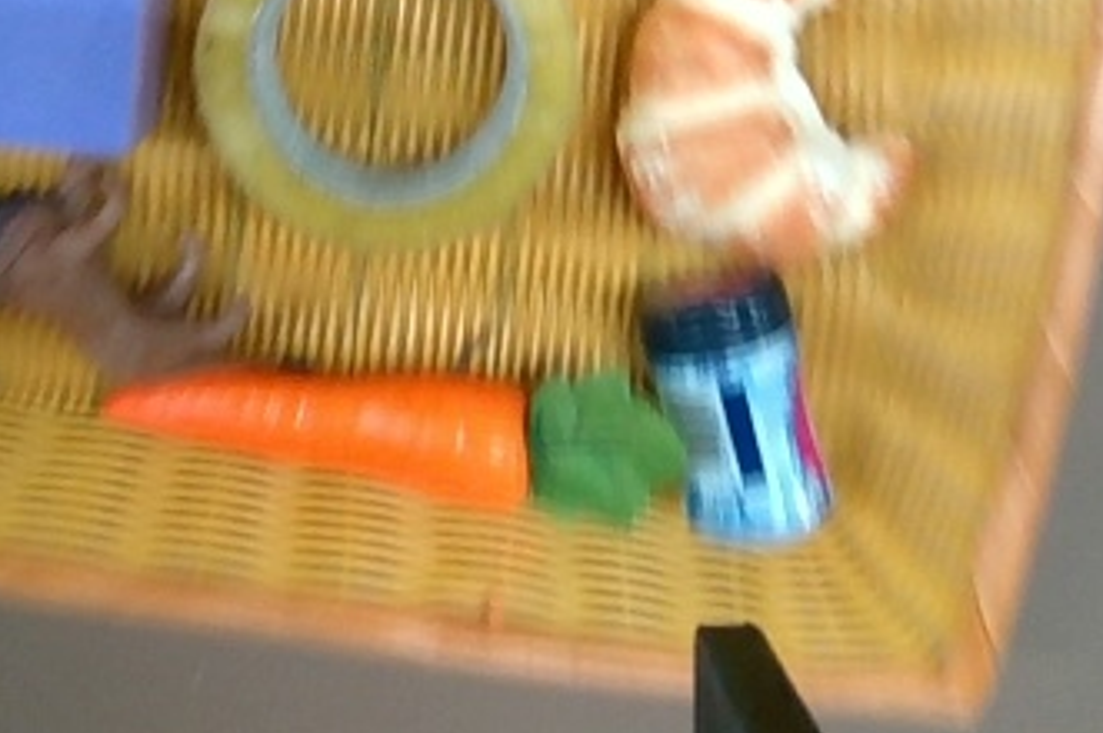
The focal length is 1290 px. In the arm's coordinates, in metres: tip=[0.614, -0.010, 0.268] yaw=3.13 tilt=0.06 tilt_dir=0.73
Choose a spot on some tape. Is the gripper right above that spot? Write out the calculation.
Tape: at (378, 208)
Where the gripper would land: (396, 256)
Error right in the image ≈ -0.005 m
Error up in the image ≈ 0.015 m
Image right, in the arm's axes = (cos(yaw), sin(yaw)) = (cos(3.13), sin(3.13)) = (-1.000, 0.012)
Image up, in the arm's axes = (-sin(yaw), cos(yaw)) = (-0.012, -1.000)
Move = error right × image right + error up × image up = -0.005 × (-1.000, 0.012) + 0.015 × (-0.012, -1.000) = (0.005, -0.015) m
Goal = tip + move = (0.614, -0.010) + (0.005, -0.015) = (0.619, -0.025) m
Length of the move = √(0.005² + (-0.015)²) = 0.016 m
Lined up (within 0.02 m)? 0.016 < 0.02, so yes
